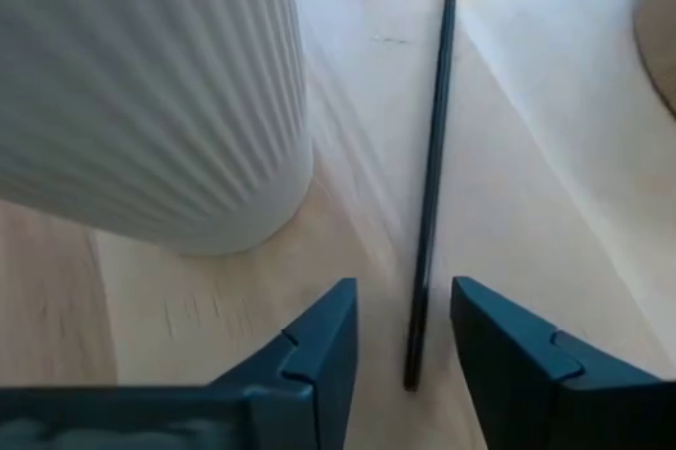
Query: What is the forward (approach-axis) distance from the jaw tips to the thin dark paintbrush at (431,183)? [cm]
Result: 0.9 cm
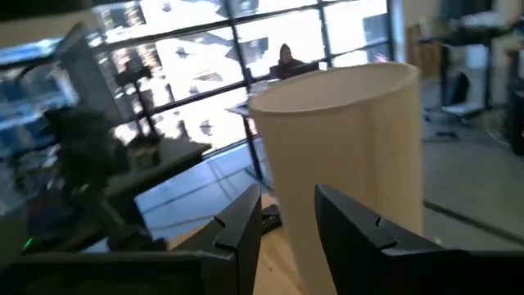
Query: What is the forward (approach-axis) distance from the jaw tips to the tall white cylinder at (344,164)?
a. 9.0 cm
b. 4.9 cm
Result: a. 9.0 cm
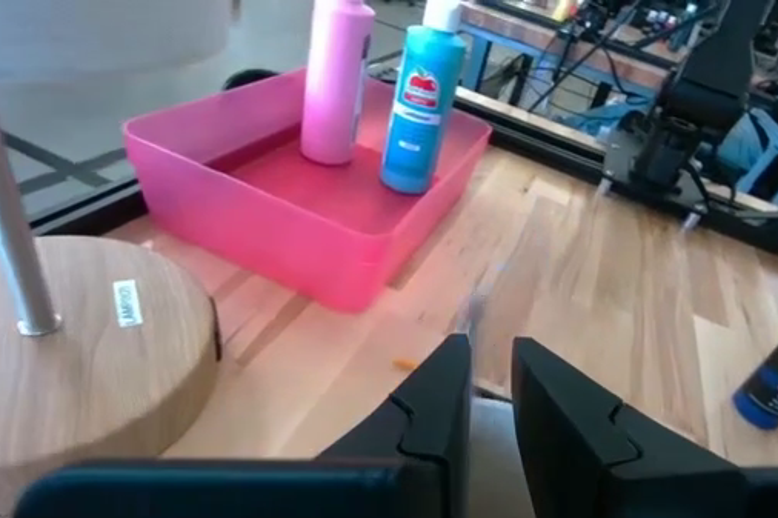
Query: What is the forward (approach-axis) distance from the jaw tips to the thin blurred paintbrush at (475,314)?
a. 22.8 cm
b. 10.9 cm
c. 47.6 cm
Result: a. 22.8 cm
